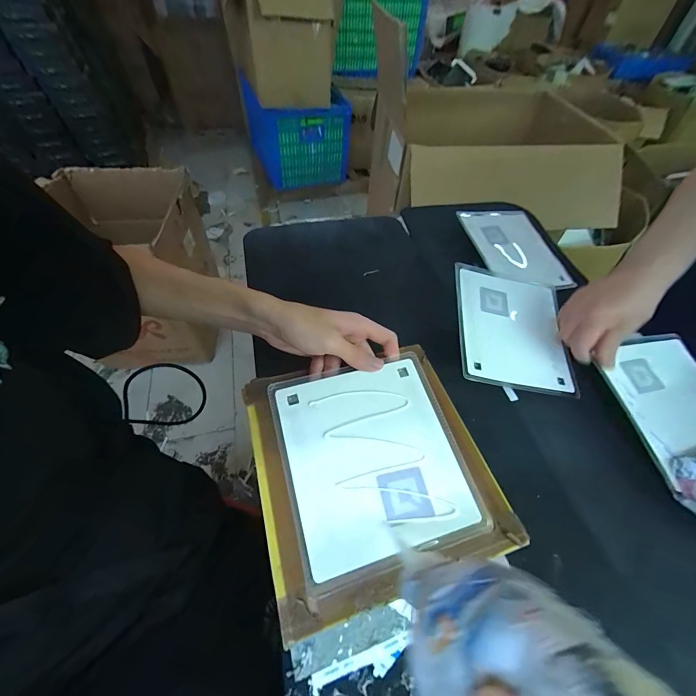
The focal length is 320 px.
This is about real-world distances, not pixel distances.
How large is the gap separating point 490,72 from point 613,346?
94.08 inches

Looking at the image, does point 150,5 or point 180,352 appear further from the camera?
point 150,5

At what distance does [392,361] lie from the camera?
333 mm

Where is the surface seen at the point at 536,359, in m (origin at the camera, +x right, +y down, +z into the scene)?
(0.236, 0.015, 0.402)

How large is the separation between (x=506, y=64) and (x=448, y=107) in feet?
5.517

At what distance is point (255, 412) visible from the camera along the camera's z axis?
311 millimetres

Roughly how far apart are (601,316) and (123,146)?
186.4 cm

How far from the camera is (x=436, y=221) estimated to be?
2.034 ft

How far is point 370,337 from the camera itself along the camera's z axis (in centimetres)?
33.3

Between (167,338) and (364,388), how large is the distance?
3.253 feet

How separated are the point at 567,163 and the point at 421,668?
0.878 meters

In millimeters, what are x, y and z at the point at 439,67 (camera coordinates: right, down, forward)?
(542, -1667, 1906)

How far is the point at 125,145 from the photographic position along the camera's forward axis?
1423mm

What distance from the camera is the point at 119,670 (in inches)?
12.88

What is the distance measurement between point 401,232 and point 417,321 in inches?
7.07

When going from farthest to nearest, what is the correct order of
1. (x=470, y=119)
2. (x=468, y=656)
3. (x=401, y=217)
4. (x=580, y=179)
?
1. (x=470, y=119)
2. (x=580, y=179)
3. (x=401, y=217)
4. (x=468, y=656)

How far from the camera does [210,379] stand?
118.6 cm

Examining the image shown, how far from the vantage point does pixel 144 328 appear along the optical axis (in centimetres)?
103.6

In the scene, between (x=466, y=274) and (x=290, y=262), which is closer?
(x=466, y=274)

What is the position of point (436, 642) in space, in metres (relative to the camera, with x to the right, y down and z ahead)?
(0.037, 0.124, 0.135)

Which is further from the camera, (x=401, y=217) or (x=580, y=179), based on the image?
(x=580, y=179)

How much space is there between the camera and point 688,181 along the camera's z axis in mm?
357

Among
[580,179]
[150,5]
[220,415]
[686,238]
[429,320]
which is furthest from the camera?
[150,5]
